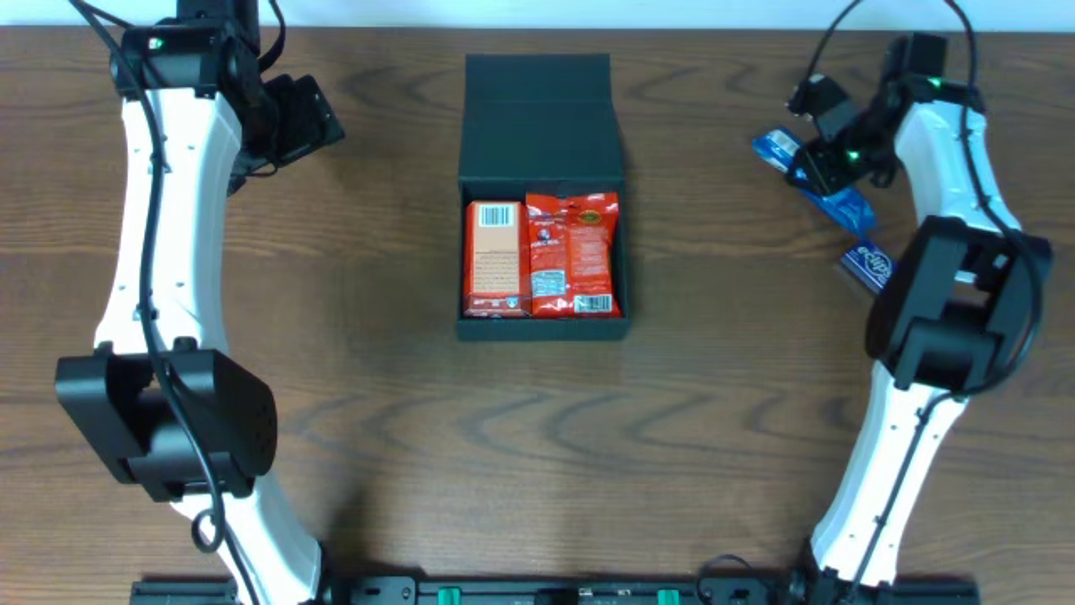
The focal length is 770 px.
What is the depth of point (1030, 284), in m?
0.566
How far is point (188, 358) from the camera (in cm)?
43.9
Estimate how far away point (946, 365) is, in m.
0.600
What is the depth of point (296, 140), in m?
0.695
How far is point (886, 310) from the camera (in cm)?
62.3
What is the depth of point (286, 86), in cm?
69.6
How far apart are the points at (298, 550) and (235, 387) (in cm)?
24.2
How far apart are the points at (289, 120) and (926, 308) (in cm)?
55.9
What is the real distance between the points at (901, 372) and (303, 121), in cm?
55.2
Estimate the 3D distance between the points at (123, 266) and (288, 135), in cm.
26.7
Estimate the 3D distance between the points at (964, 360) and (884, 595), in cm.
22.4
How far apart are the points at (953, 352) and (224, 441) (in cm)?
53.0
